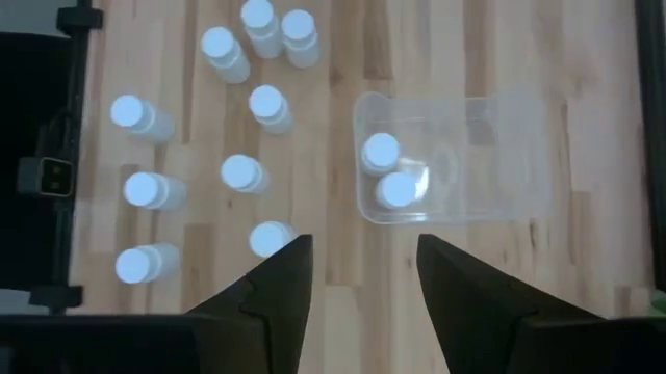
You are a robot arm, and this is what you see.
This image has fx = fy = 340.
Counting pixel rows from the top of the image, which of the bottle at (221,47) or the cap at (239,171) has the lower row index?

The bottle.

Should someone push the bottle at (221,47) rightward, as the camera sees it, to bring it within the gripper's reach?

Yes.

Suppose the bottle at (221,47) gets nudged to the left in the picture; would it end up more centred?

No.

